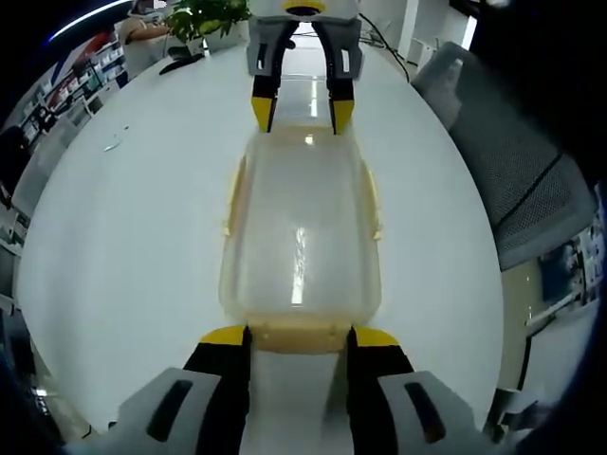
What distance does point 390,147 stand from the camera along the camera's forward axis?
7.69 inches

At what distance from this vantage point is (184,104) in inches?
9.73

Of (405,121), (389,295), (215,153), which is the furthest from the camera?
(405,121)

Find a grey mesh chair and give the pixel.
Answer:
(517, 180)

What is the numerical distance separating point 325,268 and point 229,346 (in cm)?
8.2

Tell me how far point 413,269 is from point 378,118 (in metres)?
0.202

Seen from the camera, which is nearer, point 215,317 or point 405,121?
point 215,317

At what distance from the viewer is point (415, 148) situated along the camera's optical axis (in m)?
0.199

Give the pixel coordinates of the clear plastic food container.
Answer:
(302, 232)

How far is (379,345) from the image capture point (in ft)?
0.263

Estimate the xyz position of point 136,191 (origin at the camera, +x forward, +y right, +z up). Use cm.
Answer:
(17.0, -19.0, 4.9)

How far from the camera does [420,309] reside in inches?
4.95

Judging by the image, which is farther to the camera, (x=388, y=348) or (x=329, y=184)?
(x=329, y=184)

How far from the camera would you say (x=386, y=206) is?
0.162m

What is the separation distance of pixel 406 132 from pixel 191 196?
0.870 ft

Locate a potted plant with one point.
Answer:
[204,19]

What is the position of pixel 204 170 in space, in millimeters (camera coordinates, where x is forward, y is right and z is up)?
(177, -97, 64)

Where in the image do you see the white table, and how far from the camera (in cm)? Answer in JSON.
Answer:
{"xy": [133, 257], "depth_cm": 13.9}

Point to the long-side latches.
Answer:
(233, 194)

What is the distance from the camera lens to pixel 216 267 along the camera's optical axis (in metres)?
0.138

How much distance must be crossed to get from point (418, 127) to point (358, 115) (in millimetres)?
95

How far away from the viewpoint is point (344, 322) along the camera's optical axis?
0.110m
